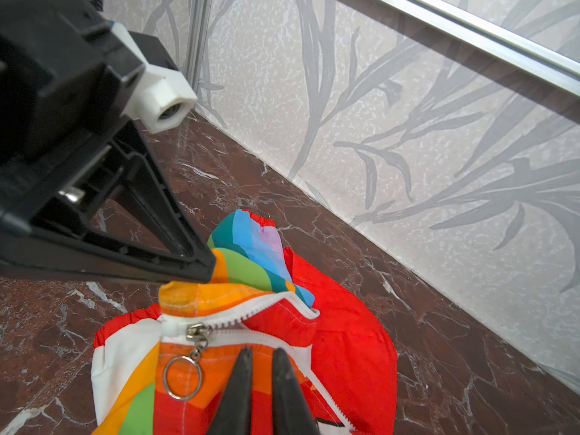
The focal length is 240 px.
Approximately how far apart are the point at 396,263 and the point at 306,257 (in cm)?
24.3

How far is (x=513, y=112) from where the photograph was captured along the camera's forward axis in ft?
1.529

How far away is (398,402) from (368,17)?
0.615m

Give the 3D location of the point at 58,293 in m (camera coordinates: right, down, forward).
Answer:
(-0.278, 0.085, 0.261)

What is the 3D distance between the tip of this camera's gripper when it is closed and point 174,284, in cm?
5.8

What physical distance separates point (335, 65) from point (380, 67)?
9.0 cm

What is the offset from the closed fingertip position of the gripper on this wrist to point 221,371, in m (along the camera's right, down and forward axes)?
(-0.023, 0.023, 0.029)

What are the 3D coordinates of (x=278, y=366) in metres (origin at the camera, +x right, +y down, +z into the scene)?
(-0.004, 0.045, 0.079)

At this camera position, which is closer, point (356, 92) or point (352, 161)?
point (356, 92)

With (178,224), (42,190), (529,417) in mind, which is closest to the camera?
(42,190)

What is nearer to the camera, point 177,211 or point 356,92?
point 177,211

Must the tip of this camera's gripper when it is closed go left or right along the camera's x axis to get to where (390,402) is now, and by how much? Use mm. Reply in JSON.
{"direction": "right", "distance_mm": 144}

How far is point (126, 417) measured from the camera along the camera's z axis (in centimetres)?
19.4

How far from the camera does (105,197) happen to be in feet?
0.314

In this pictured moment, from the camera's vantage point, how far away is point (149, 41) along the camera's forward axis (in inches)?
5.24

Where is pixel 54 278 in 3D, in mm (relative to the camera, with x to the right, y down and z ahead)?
(-88, 21, 81)

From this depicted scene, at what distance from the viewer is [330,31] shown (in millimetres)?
524

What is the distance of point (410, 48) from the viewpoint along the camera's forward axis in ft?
1.587

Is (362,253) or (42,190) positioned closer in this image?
(42,190)

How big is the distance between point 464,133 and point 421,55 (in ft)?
0.513

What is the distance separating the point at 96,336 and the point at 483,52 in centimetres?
67.7

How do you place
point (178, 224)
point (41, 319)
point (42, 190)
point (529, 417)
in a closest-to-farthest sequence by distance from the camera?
point (42, 190) < point (178, 224) < point (41, 319) < point (529, 417)

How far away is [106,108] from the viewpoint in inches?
3.30

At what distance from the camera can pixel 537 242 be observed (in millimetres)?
526

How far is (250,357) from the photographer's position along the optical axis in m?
0.084

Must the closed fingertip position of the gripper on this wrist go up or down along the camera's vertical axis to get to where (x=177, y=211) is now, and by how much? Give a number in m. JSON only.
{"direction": "up", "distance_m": 0.054}

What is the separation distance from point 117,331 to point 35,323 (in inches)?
3.66
